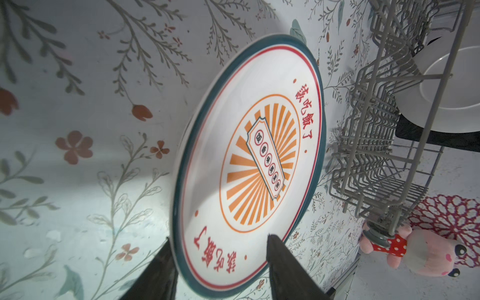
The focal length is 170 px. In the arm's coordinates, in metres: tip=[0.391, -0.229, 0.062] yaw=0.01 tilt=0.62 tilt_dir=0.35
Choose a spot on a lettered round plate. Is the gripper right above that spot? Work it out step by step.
Lettered round plate: at (250, 157)
Spot straight below the gripper: (206, 216)
Gap right in the image ≈ 0.047 m
Gap up in the image ≈ 0.030 m
Image right, in the arm's axes = (cos(yaw), sin(yaw)) = (cos(0.01), sin(0.01)) = (1.000, 0.010)
Image up, in the arm's axes = (-sin(yaw), cos(yaw)) = (-0.010, 1.000)
Move = gap right × image right + gap up × image up = 0.047 × (1.000, 0.010) + 0.030 × (-0.010, 1.000) = (0.047, 0.030) m
Goal = tip + move = (0.391, -0.229) + (0.047, 0.030) = (0.438, -0.199) m
Length of the move = √(0.047² + 0.030²) = 0.056 m
Lined up (within 0.02 m)? 0.056 ≥ 0.02, so no
